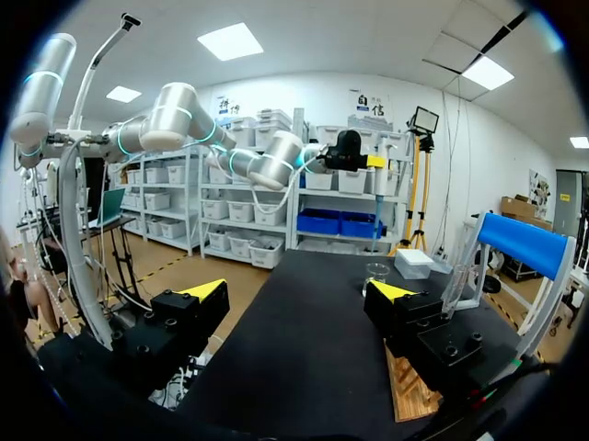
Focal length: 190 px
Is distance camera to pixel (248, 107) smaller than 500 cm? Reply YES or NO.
YES
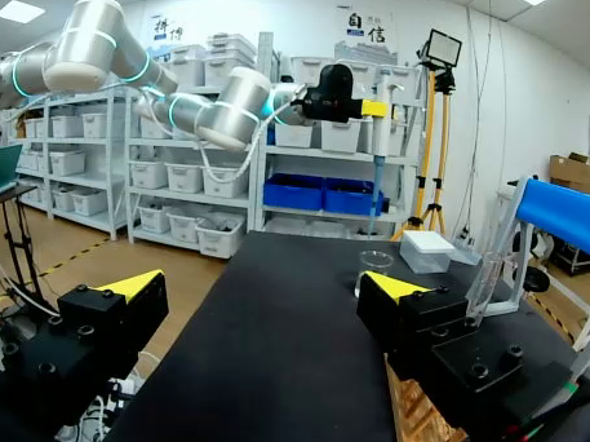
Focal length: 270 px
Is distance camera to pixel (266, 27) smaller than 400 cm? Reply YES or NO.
YES
